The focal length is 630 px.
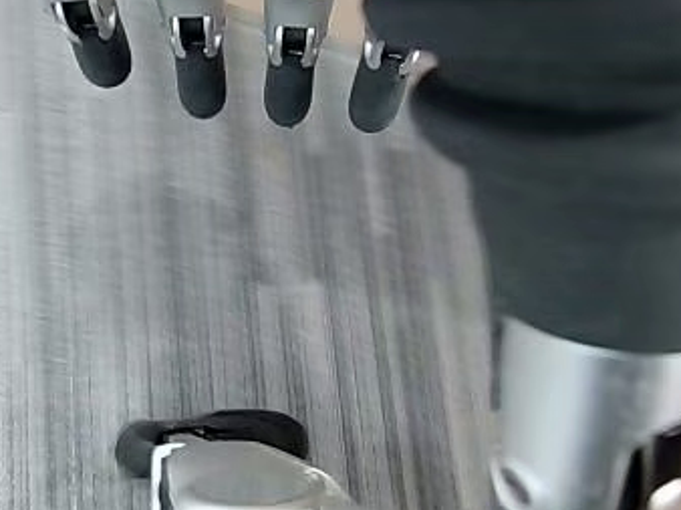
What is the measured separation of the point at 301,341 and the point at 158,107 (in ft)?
0.908

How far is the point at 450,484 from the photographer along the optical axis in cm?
65.0

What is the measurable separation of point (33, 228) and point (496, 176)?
1.914 feet

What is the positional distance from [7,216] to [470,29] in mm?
595

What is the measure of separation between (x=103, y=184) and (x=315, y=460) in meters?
0.339

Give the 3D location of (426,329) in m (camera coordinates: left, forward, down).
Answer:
(-0.087, 0.673, 0.078)

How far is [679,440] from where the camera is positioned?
76 mm

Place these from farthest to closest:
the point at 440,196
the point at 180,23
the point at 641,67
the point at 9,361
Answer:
the point at 440,196 → the point at 9,361 → the point at 180,23 → the point at 641,67

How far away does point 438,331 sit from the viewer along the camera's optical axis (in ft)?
2.221

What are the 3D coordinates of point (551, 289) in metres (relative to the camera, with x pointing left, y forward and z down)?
(-0.021, 0.069, 0.004)

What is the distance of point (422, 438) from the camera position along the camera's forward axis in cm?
65.0

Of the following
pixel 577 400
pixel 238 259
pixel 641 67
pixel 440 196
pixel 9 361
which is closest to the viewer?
pixel 641 67

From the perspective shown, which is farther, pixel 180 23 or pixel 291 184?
pixel 291 184

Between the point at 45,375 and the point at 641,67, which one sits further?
the point at 45,375

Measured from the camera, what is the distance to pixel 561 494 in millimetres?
85

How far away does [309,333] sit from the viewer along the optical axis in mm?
631

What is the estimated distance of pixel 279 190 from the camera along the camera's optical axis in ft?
2.127

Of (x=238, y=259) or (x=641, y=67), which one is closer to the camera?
(x=641, y=67)

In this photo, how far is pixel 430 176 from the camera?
0.706 meters

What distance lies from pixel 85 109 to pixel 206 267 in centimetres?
19.7

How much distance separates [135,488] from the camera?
552 millimetres

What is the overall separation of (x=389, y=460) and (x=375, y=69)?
0.538 metres

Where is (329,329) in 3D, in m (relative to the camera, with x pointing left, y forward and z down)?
(0.012, 0.639, 0.076)
